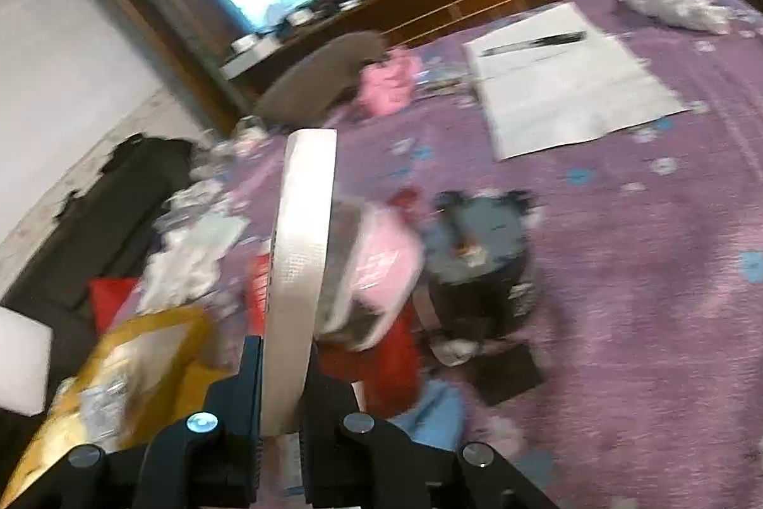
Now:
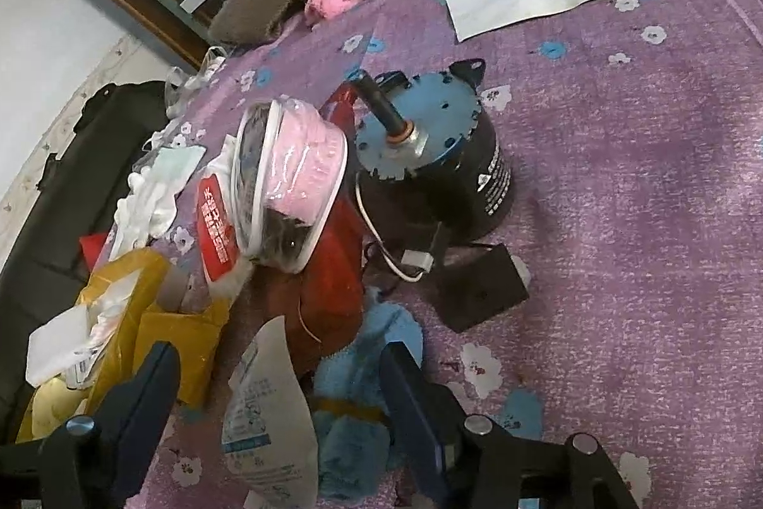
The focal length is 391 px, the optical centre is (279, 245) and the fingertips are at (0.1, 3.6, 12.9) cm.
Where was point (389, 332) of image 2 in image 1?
[439, 404]
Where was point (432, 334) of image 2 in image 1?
[469, 407]
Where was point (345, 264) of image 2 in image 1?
[406, 347]
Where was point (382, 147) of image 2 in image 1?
[446, 256]
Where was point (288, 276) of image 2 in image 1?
[348, 352]
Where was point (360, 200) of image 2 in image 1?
[416, 295]
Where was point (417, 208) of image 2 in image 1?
[464, 307]
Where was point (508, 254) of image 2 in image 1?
[530, 348]
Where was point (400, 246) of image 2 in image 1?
[449, 336]
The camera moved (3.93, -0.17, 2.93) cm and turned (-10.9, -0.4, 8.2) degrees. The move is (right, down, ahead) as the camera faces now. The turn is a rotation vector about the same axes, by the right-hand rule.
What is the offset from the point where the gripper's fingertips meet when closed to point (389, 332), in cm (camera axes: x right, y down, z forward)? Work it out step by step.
Match in image 1: (439, 404)
Lens distortion: too large to triangulate
Estimated depth: about 13.1 cm
Right of the camera: about 3.9 cm
Down from the camera: about 3.1 cm
From the fingertips = (right, down, depth) - fingertips = (3.9, 3.1, 13.1) - (0.1, 3.6, 12.9) = (3.8, -0.5, 0.2) cm
Between the fingers? maybe
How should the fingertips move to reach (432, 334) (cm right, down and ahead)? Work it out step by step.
Match in image 1: (469, 407)
Lens distortion: too large to triangulate
Estimated depth: about 13.8 cm
Right of the camera: about 5.8 cm
Down from the camera: about 3.4 cm
From the fingertips = (right, down, depth) - fingertips = (5.8, 3.4, 13.8) - (0.1, 3.6, 12.9) = (5.7, -0.2, 0.9) cm
Between the fingers? no
